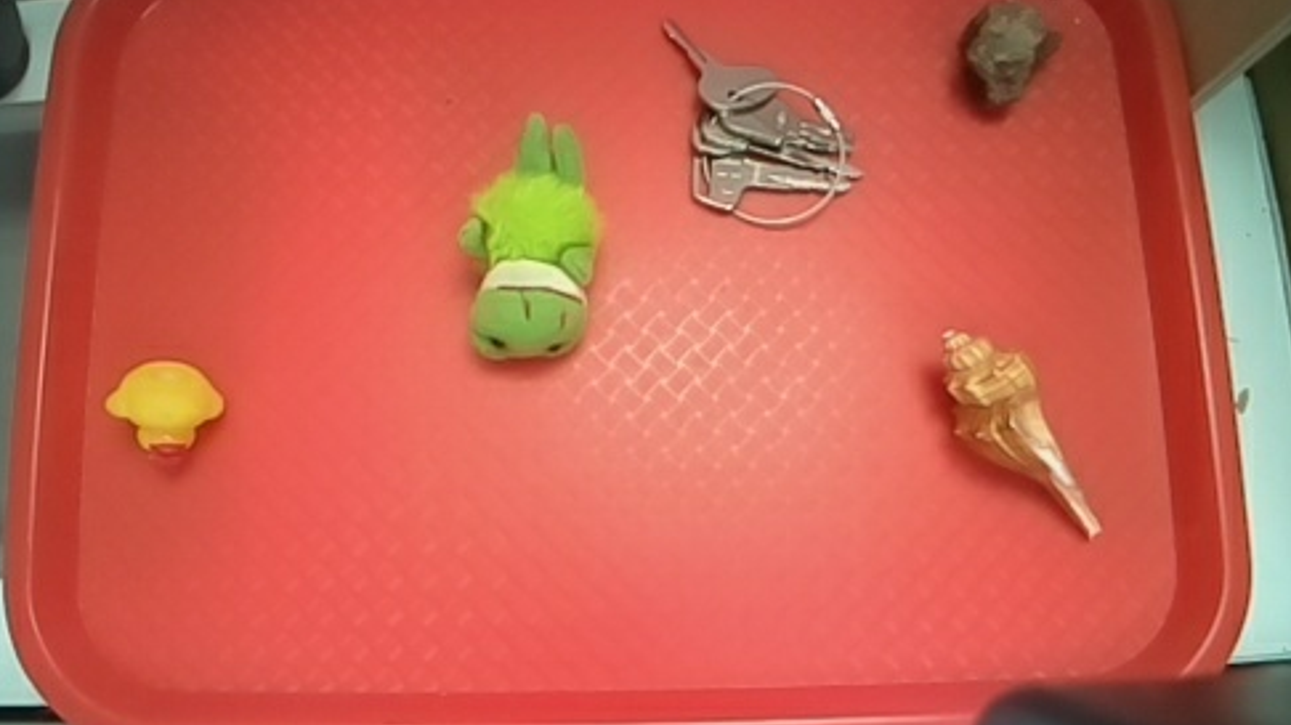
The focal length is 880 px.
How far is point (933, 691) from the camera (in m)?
0.29
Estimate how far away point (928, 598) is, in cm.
29.6
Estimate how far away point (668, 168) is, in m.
0.32
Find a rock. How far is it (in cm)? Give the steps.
Location: (1008, 51)
Edge pixels: (978, 85), (1032, 9)
Size in the image = sqrt((1032 - 978)**2 + (85 - 9)**2) = 93 px
True size ~ 3.3 cm
Distance = focal length * true size / size in the image = 880 * 3.3 / 93 = 31.2 cm
